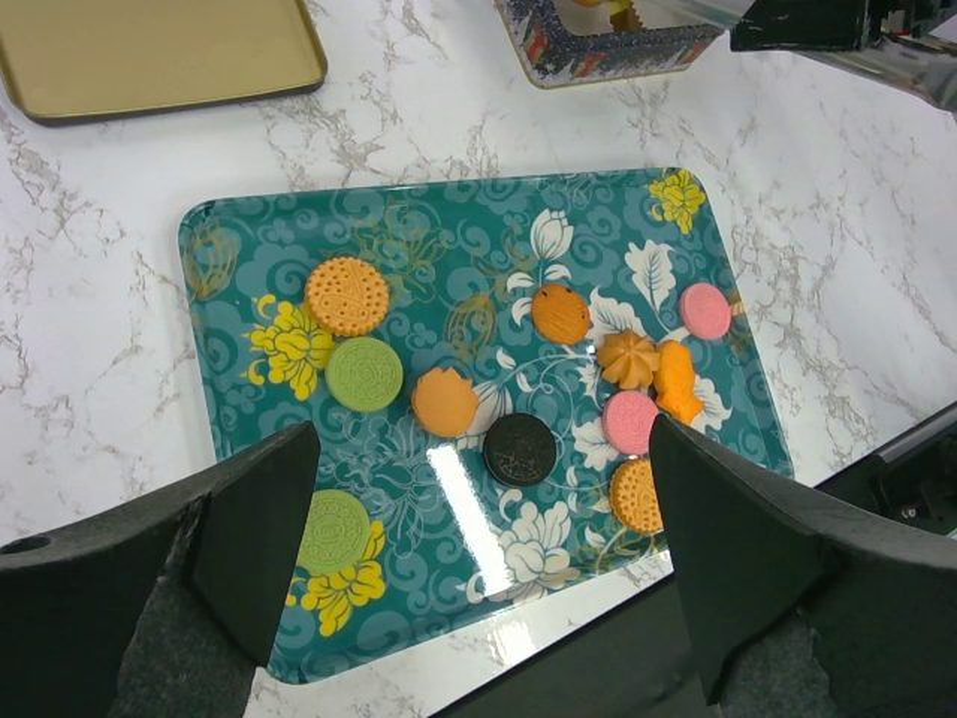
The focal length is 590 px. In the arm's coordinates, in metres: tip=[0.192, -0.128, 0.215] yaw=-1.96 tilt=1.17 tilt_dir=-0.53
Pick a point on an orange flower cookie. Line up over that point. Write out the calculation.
Orange flower cookie: pixel (630, 359)
Spot straight below the gripper: (368, 482)
Offset right in the picture ≈ 0.166 m
Offset up in the picture ≈ 0.083 m
Picture right, in the arm's axes = (cos(yaw), sin(yaw)) = (cos(-1.96), sin(-1.96)) = (-0.379, -0.925)
Picture up, in the arm's axes = (-sin(yaw), cos(yaw)) = (0.925, -0.379)
Move = offset right × picture right + offset up × picture up = 0.166 × (-0.379, -0.925) + 0.083 × (0.925, -0.379) = (0.014, -0.185) m
Goal = tip + move = (0.192, -0.128) + (0.014, -0.185) = (0.206, -0.313) m
Length of the move = √(0.014² + (-0.185)²) = 0.186 m
Lined up already (within 0.02 m)? 0.186 ≥ 0.02, so no
